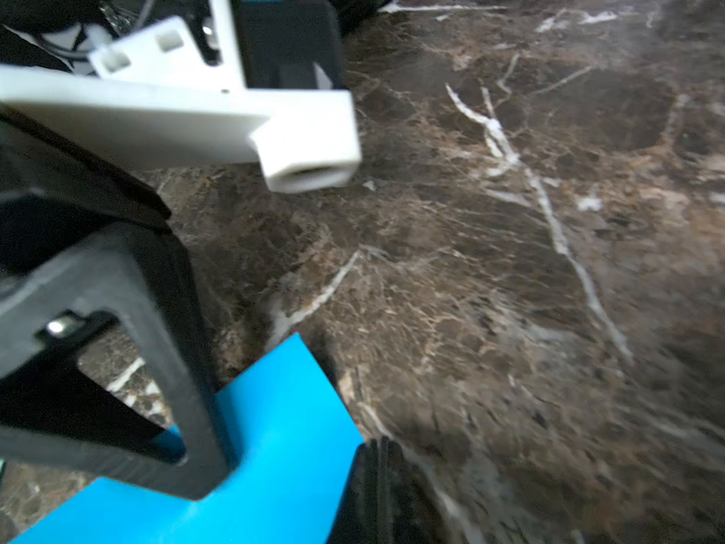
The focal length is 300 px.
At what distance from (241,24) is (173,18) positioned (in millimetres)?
24

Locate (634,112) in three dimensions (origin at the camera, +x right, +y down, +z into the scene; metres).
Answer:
(0.131, -0.072, 0.143)

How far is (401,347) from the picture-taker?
0.117m

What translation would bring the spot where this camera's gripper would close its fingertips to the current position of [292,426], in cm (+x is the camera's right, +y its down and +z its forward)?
(-2.8, -0.4, 0.9)

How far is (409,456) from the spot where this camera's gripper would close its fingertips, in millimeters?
12

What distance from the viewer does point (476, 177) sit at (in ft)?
0.490

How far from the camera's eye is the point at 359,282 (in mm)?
137

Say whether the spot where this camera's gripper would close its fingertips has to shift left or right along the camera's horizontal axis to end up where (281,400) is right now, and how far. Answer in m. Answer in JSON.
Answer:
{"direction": "left", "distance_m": 0.032}

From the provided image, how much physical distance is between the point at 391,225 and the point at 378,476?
0.332 ft

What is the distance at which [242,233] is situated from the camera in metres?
0.174

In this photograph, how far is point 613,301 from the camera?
104 millimetres

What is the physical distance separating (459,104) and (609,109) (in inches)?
2.94

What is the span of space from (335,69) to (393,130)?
0.095 metres

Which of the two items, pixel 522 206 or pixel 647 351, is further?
pixel 522 206

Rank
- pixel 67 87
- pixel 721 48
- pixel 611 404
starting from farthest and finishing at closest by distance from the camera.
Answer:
pixel 721 48, pixel 611 404, pixel 67 87

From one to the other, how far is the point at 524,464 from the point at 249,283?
132 mm

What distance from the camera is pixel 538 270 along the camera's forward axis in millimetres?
117

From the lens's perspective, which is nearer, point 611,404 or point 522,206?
point 611,404

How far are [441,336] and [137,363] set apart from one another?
0.462 ft

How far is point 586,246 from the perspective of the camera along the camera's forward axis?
0.385 ft

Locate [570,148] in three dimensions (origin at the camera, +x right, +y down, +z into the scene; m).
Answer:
(0.100, -0.055, 0.143)

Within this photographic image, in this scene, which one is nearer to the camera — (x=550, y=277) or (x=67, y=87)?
(x=67, y=87)

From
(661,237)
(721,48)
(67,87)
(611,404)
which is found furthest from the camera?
(721,48)

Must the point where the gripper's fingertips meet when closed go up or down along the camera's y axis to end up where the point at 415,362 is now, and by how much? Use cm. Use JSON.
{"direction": "up", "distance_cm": 2.1}

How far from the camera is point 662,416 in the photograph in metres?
0.085

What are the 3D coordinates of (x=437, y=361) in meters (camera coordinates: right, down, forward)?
(0.028, 0.031, 0.111)

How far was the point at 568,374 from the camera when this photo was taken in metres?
0.097
